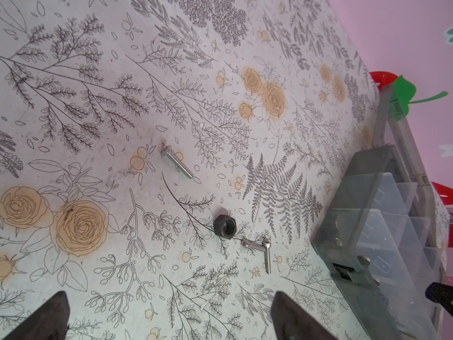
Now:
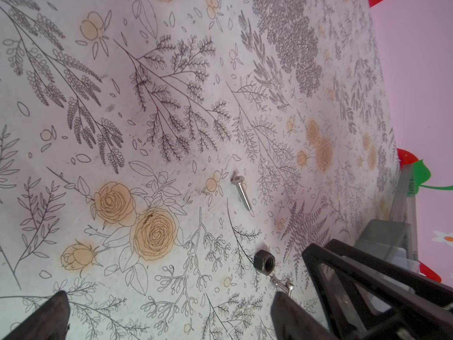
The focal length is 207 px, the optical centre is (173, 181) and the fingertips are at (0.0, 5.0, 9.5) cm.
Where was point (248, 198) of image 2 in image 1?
[187, 166]
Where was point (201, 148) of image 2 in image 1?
[114, 129]
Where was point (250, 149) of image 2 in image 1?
[176, 115]
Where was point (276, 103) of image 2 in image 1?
[197, 61]
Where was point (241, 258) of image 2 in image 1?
[196, 229]
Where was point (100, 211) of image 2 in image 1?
[7, 220]
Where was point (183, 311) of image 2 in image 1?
[138, 298]
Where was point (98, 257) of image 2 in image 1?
[18, 265]
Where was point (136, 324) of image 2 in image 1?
[83, 322]
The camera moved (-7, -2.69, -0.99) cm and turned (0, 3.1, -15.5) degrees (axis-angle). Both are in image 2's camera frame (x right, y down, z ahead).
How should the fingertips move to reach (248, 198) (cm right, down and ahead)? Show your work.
Same point in image 1: (187, 166)
Lens distortion: small
With the camera's turn undone = (187, 166) rotated by (0, -3.1, 15.5) degrees = (179, 169)
Shift in x = 179 - 248 = -69 px
Pixels from centre = 179 - 173 = 6 px
Depth = (focal length · move right - pixels from centre · move ahead) / shift = (207 · (-7) - 6 · (-0.99)) / (-69) = (-1449 - (-5.94)) / (-69) = -1443.06 / (-69) = 20.9 cm
Right of the camera = (x - centre x) · depth / focal length = (248 - 173) · 20.9 / 207 = 7.6 cm
Down from the camera = (y - centre y) · depth / focal length = (198 - 181) · 20.9 / 207 = 1.7 cm
From the fingertips = (right, down, depth) - fingertips = (7.6, 1.7, 20.9) - (0.0, 5.0, 9.5) = (7.6, -3.3, 11.4) cm
Between the fingers? no
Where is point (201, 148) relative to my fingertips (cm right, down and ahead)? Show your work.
Same point in image 1: (114, 129)
Lens distortion: small
With the camera's turn undone = (114, 129) rotated by (0, -3.1, 15.5) degrees = (118, 113)
Shift in x = 118 - 201 = -83 px
Pixels from centre = 118 - 173 = -55 px
Depth = (focal length · move right - pixels from centre · move ahead) / shift = (207 · (-7) - (-55) · (-0.99)) / (-83) = (-1449 - 54.45) / (-83) = -1503.45 / (-83) = 18.1 cm
Right of the camera ≈ 2.5 cm
Down from the camera ≈ -2.7 cm
From the fingertips = (right, down, depth) - fingertips = (2.5, -2.7, 18.1) - (0.0, 5.0, 9.5) = (2.5, -7.7, 8.6) cm
Between the fingers? no
